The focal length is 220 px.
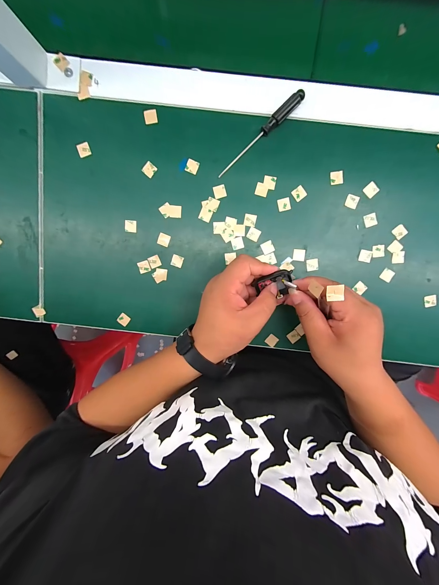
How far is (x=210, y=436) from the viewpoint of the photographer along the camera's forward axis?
209 mm

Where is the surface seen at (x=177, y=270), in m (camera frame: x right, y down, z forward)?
(-0.057, -0.030, 0.306)

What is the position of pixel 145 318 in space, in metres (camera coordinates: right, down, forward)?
(-0.106, 0.038, 0.316)

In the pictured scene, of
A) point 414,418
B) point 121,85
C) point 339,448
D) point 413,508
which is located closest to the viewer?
point 413,508

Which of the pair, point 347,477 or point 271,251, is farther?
point 271,251

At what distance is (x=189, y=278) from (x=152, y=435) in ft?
0.603

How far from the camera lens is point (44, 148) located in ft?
0.940

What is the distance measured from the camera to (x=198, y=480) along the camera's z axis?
174 mm

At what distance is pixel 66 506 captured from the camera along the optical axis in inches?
6.47

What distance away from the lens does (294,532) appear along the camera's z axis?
154mm

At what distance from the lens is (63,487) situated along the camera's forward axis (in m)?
0.179

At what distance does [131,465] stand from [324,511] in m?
0.156

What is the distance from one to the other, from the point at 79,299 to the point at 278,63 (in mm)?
893

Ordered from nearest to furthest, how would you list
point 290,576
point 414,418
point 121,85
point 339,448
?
point 290,576 → point 339,448 → point 414,418 → point 121,85

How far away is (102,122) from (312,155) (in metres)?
0.267

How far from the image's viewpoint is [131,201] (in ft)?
0.965

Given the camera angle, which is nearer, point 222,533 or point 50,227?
point 222,533

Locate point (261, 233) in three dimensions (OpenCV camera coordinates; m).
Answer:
(0.056, -0.079, 0.297)

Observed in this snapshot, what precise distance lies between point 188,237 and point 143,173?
0.099 metres

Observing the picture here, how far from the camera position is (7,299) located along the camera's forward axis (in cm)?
31.6

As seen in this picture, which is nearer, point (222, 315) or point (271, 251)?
point (222, 315)

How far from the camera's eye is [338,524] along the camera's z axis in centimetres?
16.5

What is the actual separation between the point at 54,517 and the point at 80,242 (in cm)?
28.2
